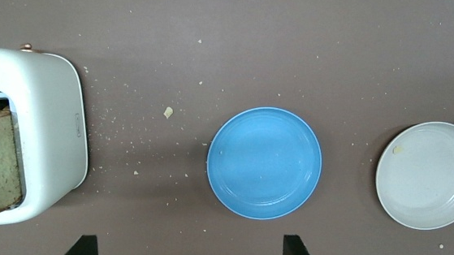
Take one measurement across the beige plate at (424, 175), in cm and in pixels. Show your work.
Real size ≈ 19.2 cm
Edges: (421, 123), (421, 229)
Apparent size = 229 - 123 = 106 px
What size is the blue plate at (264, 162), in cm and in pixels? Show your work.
Real size ≈ 20.0 cm
Edges: (206, 163), (322, 163)
Apparent size = 322 - 206 = 116 px
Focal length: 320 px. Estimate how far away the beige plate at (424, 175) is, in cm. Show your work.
Depth = focal length × real size / apparent size = 320 × 19.2 / 106 = 58.0 cm
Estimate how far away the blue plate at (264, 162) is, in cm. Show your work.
Depth = focal length × real size / apparent size = 320 × 20.0 / 116 = 55.2 cm
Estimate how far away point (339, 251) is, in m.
0.589
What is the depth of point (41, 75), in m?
0.402
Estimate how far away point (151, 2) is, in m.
0.520
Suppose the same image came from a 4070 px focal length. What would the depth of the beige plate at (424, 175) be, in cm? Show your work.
Depth = focal length × real size / apparent size = 4070 × 19.2 / 106 = 737.2 cm
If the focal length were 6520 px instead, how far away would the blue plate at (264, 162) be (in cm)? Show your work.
Depth = focal length × real size / apparent size = 6520 × 20.0 / 116 = 1124.1 cm
